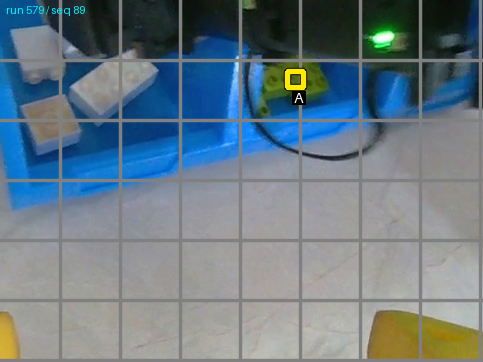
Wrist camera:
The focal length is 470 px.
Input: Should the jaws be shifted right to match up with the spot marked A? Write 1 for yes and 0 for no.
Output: 1
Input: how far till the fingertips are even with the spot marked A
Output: 332 mm
